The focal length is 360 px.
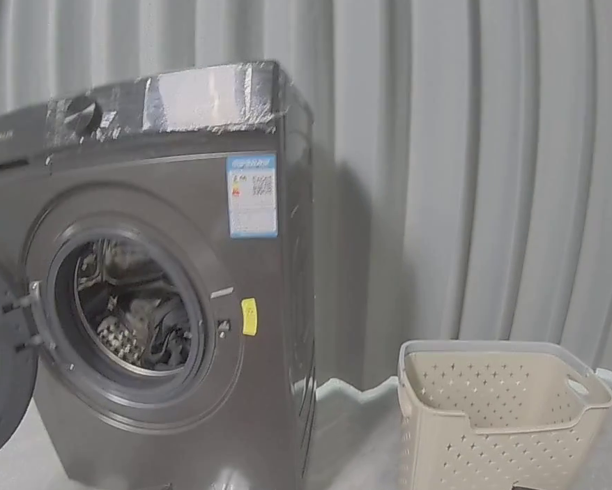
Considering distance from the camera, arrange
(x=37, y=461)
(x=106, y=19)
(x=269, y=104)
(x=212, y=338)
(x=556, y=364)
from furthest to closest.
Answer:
1. (x=106, y=19)
2. (x=37, y=461)
3. (x=556, y=364)
4. (x=212, y=338)
5. (x=269, y=104)

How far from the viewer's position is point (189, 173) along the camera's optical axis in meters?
0.503

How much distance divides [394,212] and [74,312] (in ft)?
2.777

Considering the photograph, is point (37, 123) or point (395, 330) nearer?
point (37, 123)

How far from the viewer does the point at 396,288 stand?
1.094 meters

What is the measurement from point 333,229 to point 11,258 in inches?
31.20

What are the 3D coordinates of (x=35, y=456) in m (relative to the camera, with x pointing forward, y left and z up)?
(0.784, 0.787, -0.562)

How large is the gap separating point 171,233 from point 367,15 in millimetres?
801

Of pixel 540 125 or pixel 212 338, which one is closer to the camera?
pixel 212 338

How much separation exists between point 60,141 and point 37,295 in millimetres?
286

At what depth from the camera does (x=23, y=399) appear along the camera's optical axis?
0.546 metres

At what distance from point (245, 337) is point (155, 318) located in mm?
264

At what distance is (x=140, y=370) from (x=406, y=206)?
2.713 ft

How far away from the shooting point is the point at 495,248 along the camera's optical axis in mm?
1014

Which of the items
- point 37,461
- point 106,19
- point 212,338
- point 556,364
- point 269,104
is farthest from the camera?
point 106,19

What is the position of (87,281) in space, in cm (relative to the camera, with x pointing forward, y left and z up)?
(83.6, 54.7, -7.6)

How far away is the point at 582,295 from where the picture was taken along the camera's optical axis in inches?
39.32

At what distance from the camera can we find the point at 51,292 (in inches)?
22.86

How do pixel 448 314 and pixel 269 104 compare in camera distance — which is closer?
pixel 269 104

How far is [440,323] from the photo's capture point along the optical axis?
107.8 cm

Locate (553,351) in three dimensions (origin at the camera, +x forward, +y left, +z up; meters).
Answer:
(0.666, -0.544, -0.218)

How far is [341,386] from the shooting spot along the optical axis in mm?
1146

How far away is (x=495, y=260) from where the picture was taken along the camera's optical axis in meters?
1.018
